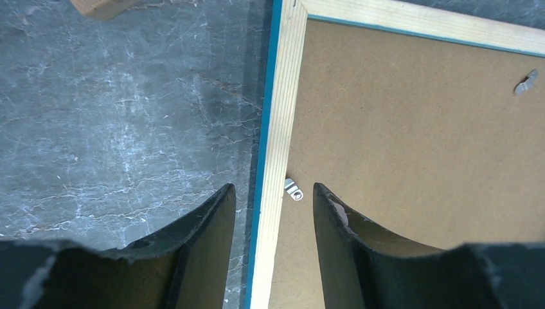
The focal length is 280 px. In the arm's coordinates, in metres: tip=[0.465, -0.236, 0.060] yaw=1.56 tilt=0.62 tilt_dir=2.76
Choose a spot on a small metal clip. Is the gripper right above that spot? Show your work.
Small metal clip: at (293, 189)
Going straight down, the gripper lands at: (259, 167)
Offset right in the picture ≈ 0.023 m
Offset up in the picture ≈ -0.020 m
Picture right, in the arm's axes = (cos(yaw), sin(yaw)) = (cos(1.56), sin(1.56)) = (0.011, 1.000)
Picture up, in the arm's axes = (-sin(yaw), cos(yaw)) = (-1.000, 0.011)
Move = offset right × picture right + offset up × picture up = 0.023 × (0.011, 1.000) + (-0.020) × (-1.000, 0.011) = (0.020, 0.023) m
Goal = tip + move = (0.465, -0.236) + (0.020, 0.023) = (0.485, -0.213) m
Length of the move = √(0.020² + 0.023²) = 0.030 m
Lined up (within 0.02 m)? 0.030 ≥ 0.02, so no
